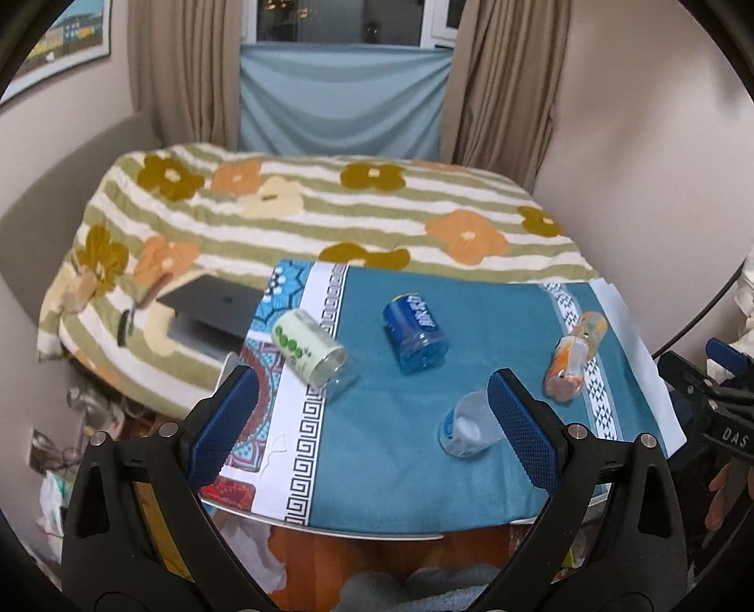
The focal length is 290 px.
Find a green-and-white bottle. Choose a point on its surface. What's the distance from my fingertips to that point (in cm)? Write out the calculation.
Where the fingertips would meet: pixel (374, 364), depth: about 13.1 cm
Green-and-white bottle: pixel (310, 351), depth: about 32.3 cm
Ahead = object depth - fingertip depth = 32.3 - 13.1 = 19.2 cm
Right of the fingertips: about -7.3 cm
Down from the fingertips: about 3.7 cm
Total distance = sqrt(ahead^2 + right^2 + down^2) = sqrt(19.2^2 + (-7.3)^2 + 3.7^2) = 20.9 cm
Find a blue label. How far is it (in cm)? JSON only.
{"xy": [448, 425], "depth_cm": 28.9}
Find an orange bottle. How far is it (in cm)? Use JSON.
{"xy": [572, 357], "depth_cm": 33.8}
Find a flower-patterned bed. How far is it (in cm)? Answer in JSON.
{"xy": [329, 212], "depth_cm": 95.3}
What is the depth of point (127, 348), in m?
0.538
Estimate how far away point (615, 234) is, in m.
0.831
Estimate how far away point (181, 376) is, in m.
0.541
